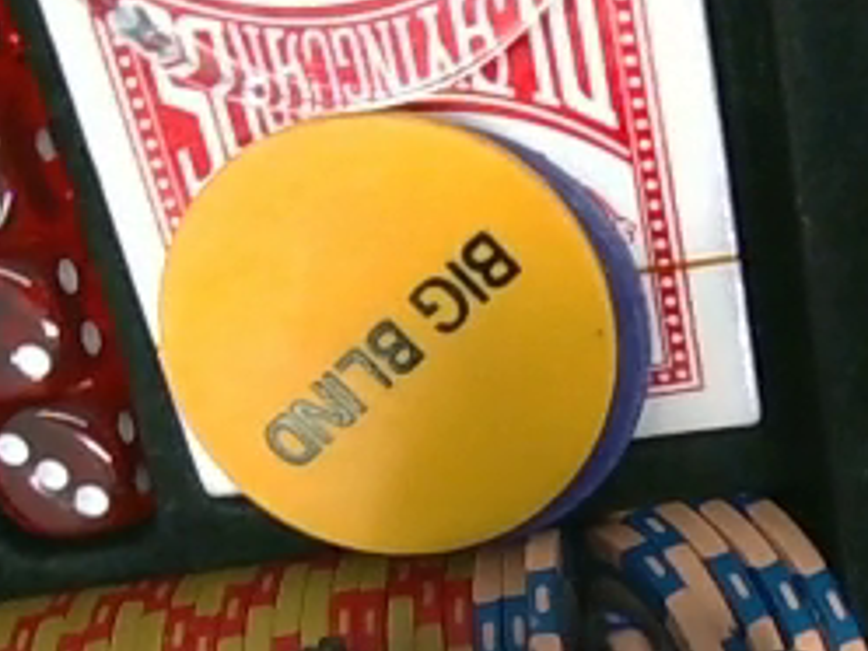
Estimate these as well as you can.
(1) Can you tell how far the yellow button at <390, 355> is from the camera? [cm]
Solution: Somewhere near 14.2 centimeters.
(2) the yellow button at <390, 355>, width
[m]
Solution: Best guess: 0.047 meters.
